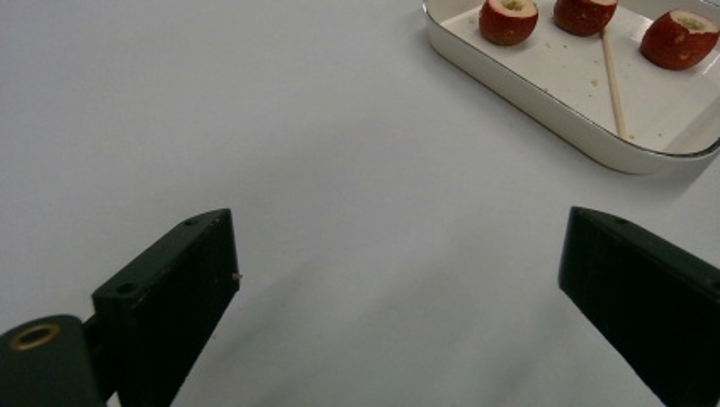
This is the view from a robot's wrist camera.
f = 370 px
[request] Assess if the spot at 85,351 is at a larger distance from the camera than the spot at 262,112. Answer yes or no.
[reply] No.
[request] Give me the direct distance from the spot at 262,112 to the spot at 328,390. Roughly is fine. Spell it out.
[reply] Twelve centimetres.
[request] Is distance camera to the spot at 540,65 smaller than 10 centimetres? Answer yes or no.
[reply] No.
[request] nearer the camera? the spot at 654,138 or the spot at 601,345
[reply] The spot at 601,345.
